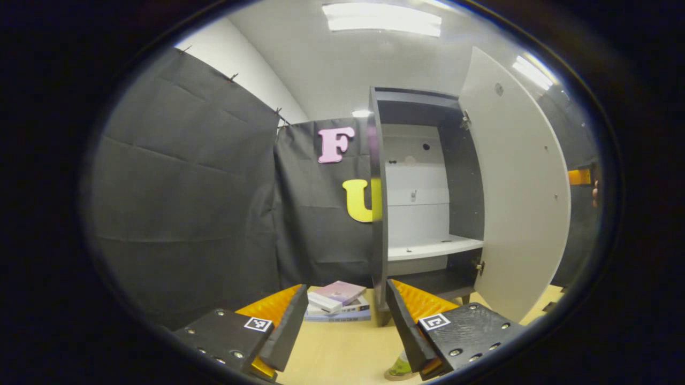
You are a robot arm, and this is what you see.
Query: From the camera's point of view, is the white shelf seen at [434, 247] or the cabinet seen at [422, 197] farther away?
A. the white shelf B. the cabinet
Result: B
